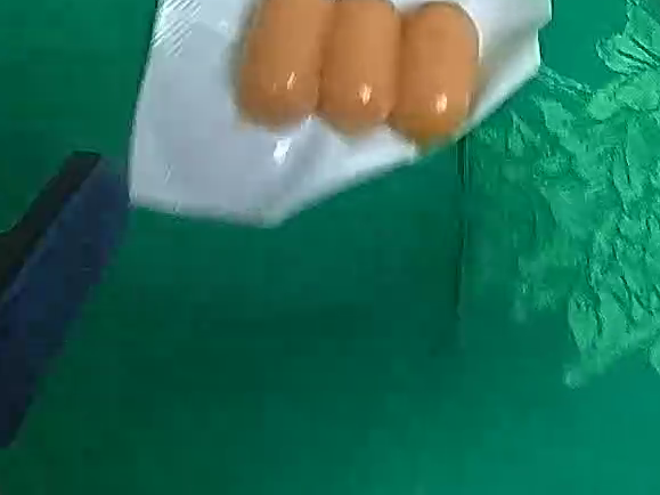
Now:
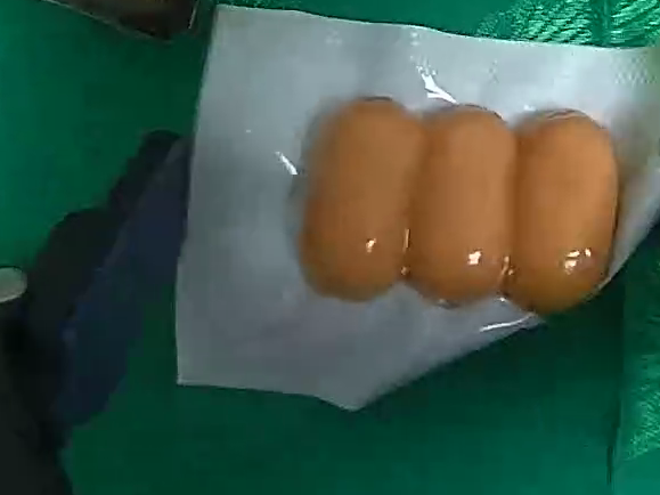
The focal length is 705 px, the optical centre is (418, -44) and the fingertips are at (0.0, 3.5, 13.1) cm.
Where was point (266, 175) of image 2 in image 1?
[213, 31]
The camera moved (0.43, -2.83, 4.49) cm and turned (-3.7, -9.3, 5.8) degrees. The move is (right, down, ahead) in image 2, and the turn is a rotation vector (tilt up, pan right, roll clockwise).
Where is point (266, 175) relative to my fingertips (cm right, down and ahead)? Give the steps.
Match in image 1: (213, 31)
Lens distortion: large, but it has little effect on this depth
Without the rotation = (213, 31) rotated by (3.7, 9.3, -5.8) degrees = (339, -3)
Parallax in y = -3 - 175 = -178 px
Pixels from centre = -3 - (-44) = 41 px
Depth = (focal length * move down - pixels from centre * move ahead) / parallax = (705 * (-2.83) - 41 * 4.49) / (-178) = (-1995.15 - 184.09) / (-178) = -2179.24 / (-178) = 12.2 cm
Right of the camera ≈ -2.8 cm
Down from the camera ≈ 4.0 cm
From the fingertips = (right, down, depth) - fingertips = (-2.8, 4.0, 12.2) - (0.0, 3.5, 13.1) = (-2.8, 0.5, -0.9) cm
Would closing now pinch that exact spot? maybe
